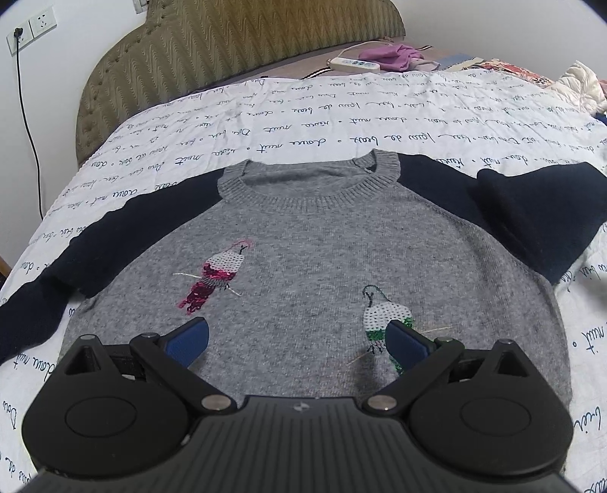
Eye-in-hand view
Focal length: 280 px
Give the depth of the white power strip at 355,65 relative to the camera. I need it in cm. 73.4 cm
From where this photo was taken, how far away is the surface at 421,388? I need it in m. 0.066 m
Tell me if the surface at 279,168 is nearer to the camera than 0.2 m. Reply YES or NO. NO
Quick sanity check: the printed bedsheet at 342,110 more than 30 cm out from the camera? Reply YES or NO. YES
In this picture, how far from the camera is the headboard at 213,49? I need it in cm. 78.4 cm
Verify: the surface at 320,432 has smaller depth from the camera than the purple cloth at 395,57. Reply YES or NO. YES
